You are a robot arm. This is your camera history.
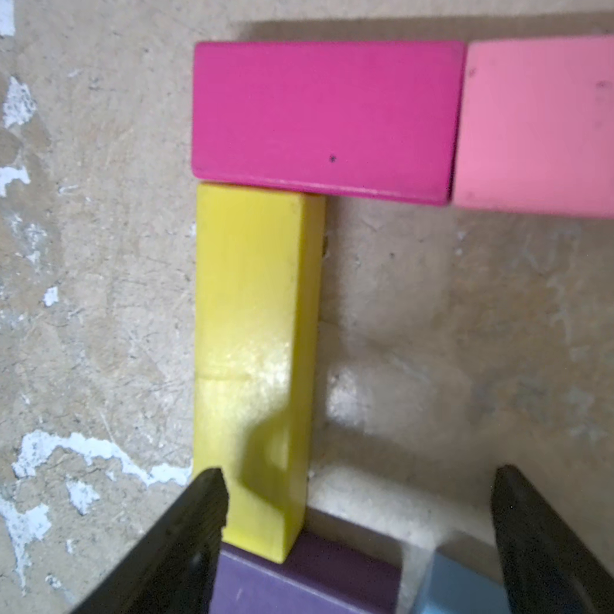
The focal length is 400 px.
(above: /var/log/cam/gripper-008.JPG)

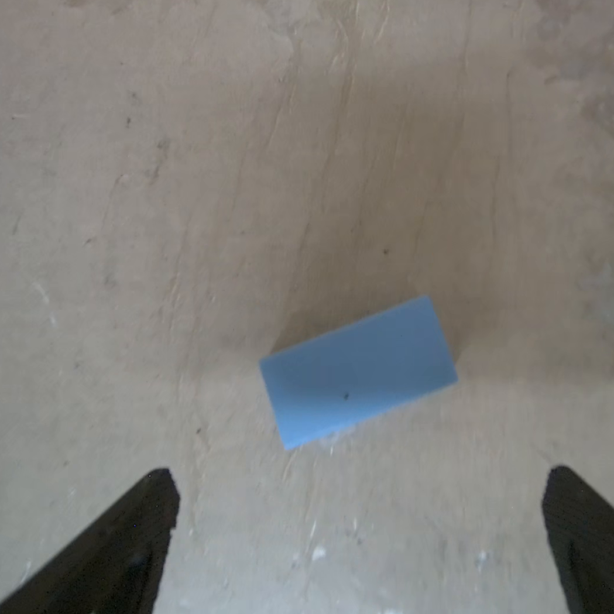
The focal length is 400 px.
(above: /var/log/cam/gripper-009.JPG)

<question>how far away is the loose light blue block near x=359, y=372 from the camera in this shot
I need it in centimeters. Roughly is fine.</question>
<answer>13 cm</answer>
